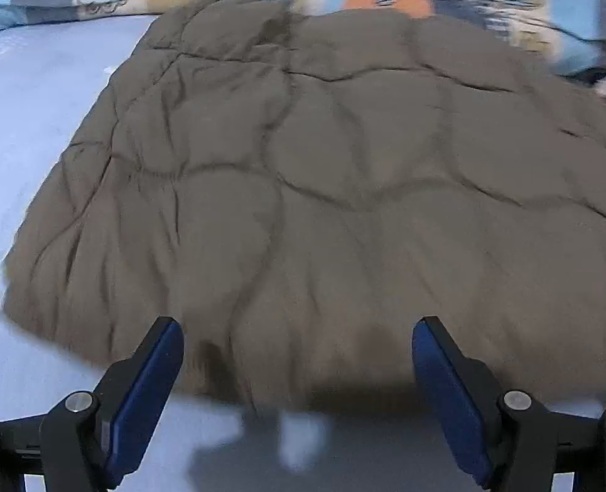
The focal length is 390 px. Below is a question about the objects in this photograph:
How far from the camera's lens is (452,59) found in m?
0.24

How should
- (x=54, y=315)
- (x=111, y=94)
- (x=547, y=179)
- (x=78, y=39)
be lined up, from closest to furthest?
(x=54, y=315), (x=547, y=179), (x=111, y=94), (x=78, y=39)

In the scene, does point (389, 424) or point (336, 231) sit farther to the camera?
point (389, 424)

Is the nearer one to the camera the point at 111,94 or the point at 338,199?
the point at 338,199

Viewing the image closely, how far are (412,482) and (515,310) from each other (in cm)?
10.3

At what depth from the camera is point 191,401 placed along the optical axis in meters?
0.19

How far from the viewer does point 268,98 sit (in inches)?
8.38

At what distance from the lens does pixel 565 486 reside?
6.51 inches

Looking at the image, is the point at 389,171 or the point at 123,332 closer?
the point at 123,332

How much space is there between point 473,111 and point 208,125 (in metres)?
0.16

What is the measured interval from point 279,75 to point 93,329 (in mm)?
180

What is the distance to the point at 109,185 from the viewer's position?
0.18 meters

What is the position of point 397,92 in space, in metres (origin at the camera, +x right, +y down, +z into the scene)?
(0.057, -0.092, 0.215)

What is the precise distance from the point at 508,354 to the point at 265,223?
0.401 feet

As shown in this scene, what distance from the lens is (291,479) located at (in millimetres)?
167

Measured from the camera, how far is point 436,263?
0.526 feet

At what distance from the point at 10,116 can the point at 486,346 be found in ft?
1.66

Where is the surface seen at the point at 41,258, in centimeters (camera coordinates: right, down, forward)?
(-11.9, 0.8, 14.7)

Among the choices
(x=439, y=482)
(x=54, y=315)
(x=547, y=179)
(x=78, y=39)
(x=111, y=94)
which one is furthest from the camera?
(x=78, y=39)

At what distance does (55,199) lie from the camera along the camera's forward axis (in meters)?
0.17

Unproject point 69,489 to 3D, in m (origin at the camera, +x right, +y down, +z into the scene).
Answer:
(-0.039, 0.042, 0.047)

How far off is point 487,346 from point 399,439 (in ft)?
0.26

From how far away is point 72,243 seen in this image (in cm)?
15.4
